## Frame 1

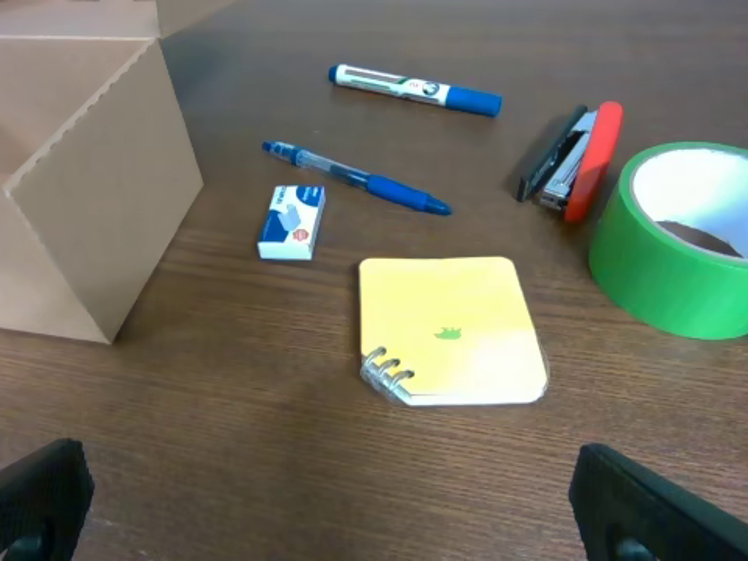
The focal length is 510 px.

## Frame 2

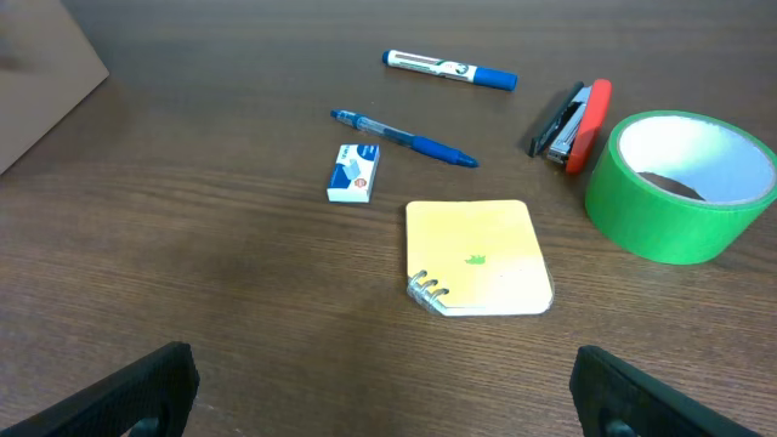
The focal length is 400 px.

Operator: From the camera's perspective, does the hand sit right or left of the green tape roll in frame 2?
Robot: left
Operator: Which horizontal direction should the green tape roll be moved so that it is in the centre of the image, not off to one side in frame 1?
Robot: left
